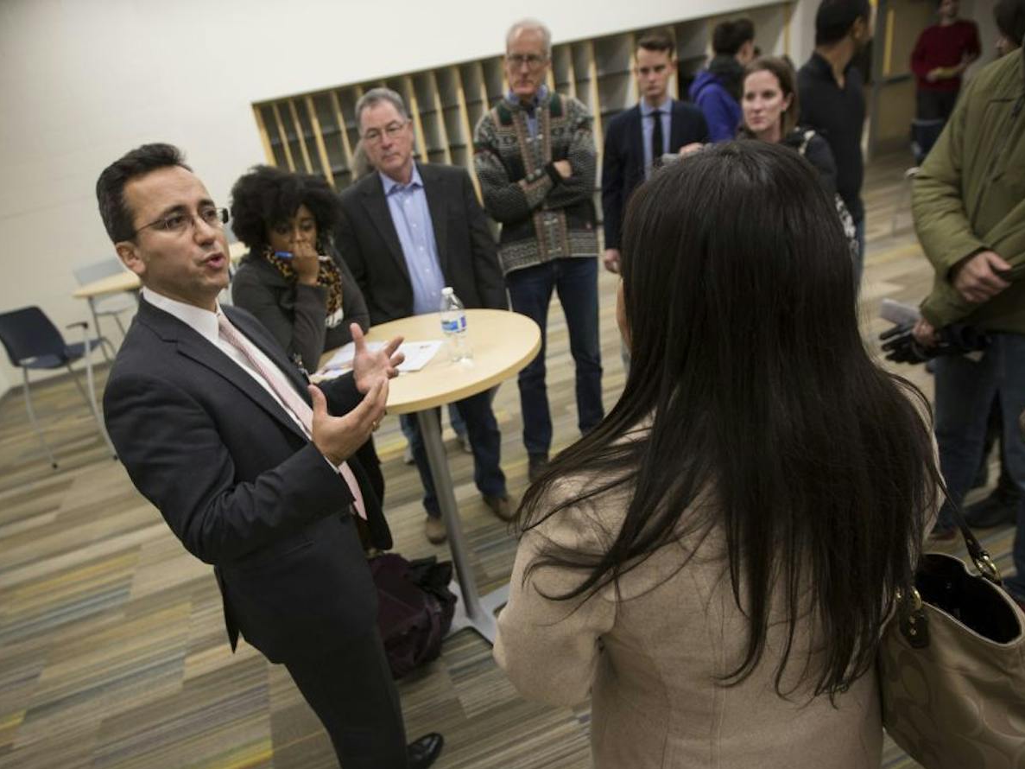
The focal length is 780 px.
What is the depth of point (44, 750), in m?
2.003
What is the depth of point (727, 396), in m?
0.774
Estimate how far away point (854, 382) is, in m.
0.798
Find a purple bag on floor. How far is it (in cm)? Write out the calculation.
Pixel: (411, 609)
Opposite edges: (410, 562), (414, 669)
Apparent size = √((414 - 410)² + (669 - 562)²) = 107 px
True size ≈ 26.8 cm
Distance from the camera = focal length × true size / apparent size = 780 × 26.8 / 107 = 195.4 cm
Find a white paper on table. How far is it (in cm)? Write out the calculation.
Pixel: (408, 351)
Opposite edges: (318, 371), (441, 347)
Apparent size = √((441 - 318)² + (371 - 347)²) = 125 px
True size ≈ 29.6 cm
Distance from the camera = focal length × true size / apparent size = 780 × 29.6 / 125 = 184.7 cm
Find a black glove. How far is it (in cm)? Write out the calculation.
Pixel: (943, 345)
Opposite edges: (881, 347), (992, 339)
Apparent size = √((992 - 881)² + (347 - 339)²) = 111 px
True size ≈ 24.5 cm
Distance from the camera = focal length × true size / apparent size = 780 × 24.5 / 111 = 172.2 cm
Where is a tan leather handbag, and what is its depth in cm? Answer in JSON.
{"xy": [985, 702], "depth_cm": 86.3}
